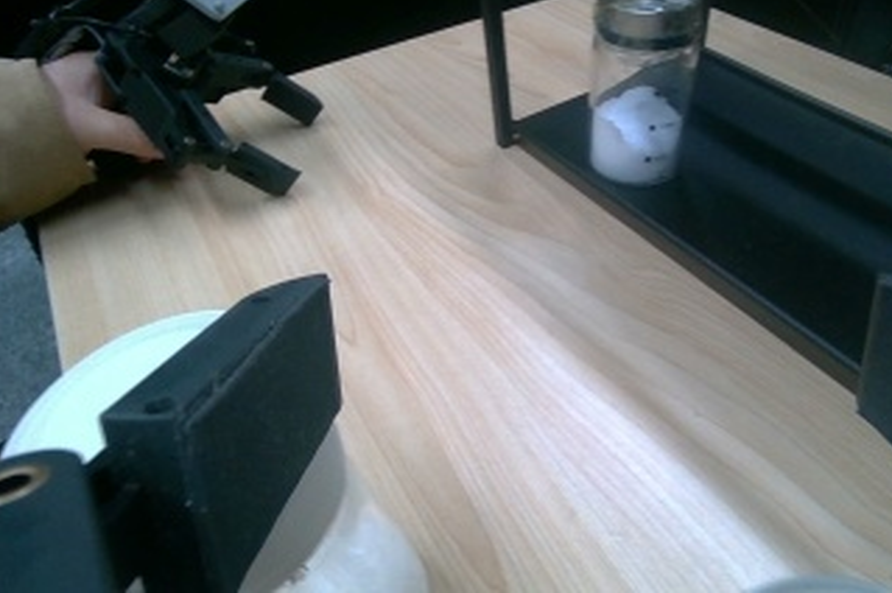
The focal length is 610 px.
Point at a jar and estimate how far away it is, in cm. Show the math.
Location: (641, 76)
Edge pixels: (592, 72), (695, 79)
Span in pixels = √((695 - 592)² + (79 - 72)²) = 103 px
True span ≈ 6.6 cm
Depth = focal length · true span / span in pixels = 610 · 6.6 / 103 = 39.1 cm
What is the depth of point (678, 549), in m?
0.252
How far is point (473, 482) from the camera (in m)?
0.277
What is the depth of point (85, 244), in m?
0.404
